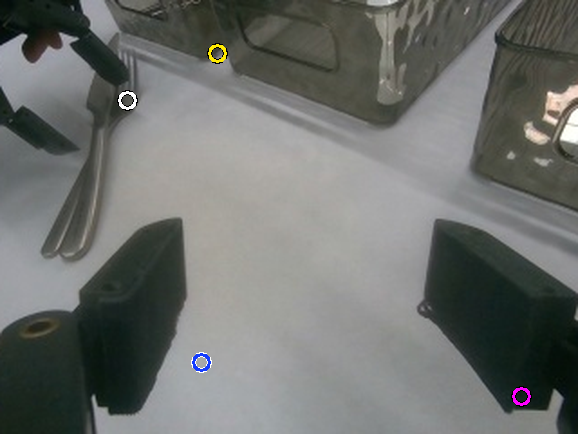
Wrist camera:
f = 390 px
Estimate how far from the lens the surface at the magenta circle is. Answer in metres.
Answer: 0.073
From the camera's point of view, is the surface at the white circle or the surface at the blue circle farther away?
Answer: surface at the white circle
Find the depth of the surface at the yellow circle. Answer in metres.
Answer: 0.345
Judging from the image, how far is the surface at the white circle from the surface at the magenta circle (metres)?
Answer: 0.330
